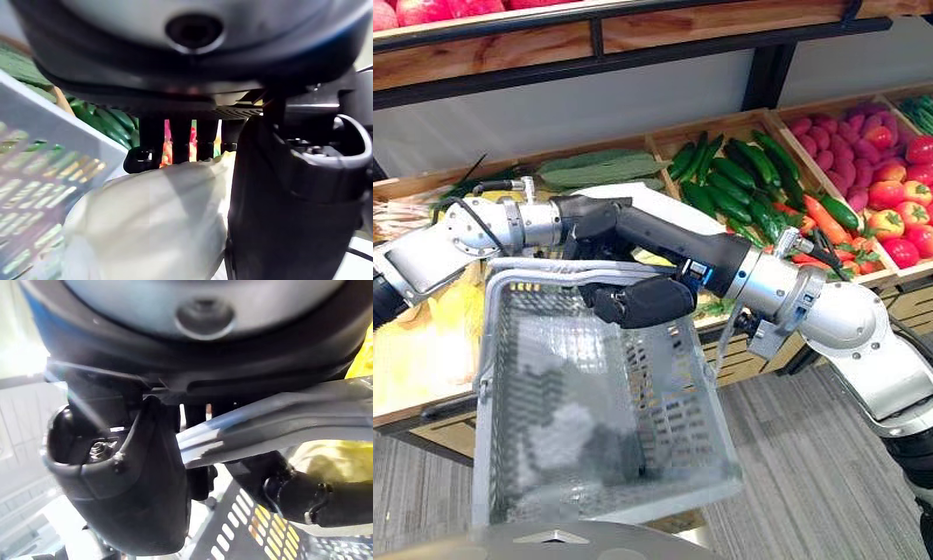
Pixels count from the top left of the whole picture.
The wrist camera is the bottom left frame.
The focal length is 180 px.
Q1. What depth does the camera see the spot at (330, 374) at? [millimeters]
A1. The spot at (330, 374) sits about 64 millimeters away.

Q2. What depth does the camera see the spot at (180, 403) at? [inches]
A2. The depth is 2.9 inches.

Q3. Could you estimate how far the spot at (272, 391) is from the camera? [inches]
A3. I'd say 2.7 inches.

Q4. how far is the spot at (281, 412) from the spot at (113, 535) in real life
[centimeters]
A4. It's about 8.1 centimeters.

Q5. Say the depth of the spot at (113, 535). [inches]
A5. Estimated at 2.6 inches.

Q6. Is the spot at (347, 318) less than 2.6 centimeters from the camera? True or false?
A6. False

